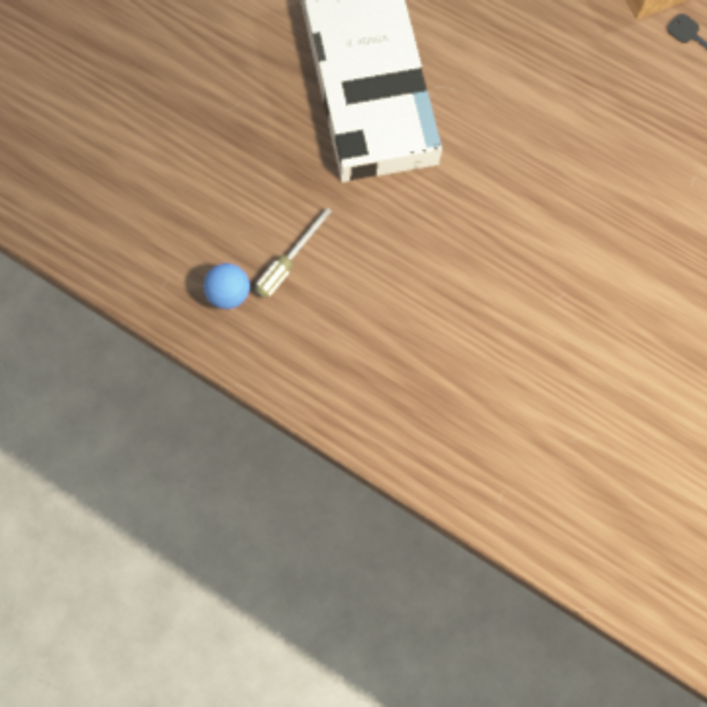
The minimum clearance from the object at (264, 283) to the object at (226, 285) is 0.006 m.
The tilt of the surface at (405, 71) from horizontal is 0 deg.
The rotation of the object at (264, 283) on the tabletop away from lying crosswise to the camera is 53 deg.
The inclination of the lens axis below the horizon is 73 deg.
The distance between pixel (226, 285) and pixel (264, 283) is 0.040 m.
